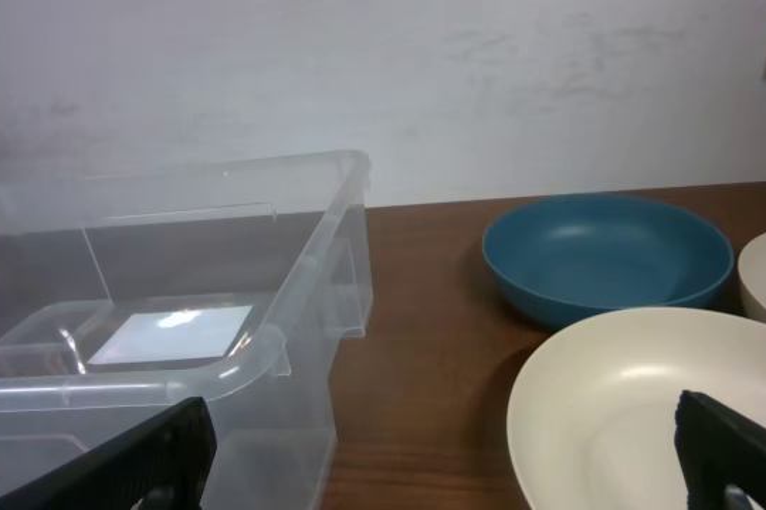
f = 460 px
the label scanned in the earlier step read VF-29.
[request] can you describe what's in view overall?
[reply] a dark brown wooden surface sits against a pale, slightly marked wall, with a clear plastic bin on the left and some round dishes on the right. two black gripper fingers poke in from the bottom corners.
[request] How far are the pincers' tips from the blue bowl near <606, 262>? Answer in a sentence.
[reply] Measured from the fingertips, the blue bowl near <606, 262> is 399 mm away.
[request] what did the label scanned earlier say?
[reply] it said VF-29
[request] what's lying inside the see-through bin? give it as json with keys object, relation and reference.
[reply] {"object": "white rectangular piece", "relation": "in", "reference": "clear plastic bin"}
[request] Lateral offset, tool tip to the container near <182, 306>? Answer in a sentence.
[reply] The lateral shift required before the jaws line up with the container near <182, 306> is 252 mm to the left.
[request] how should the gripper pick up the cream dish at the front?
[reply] pinch it gently by the rim with one finger inside and one outside, then lift it slowly and keep it level.
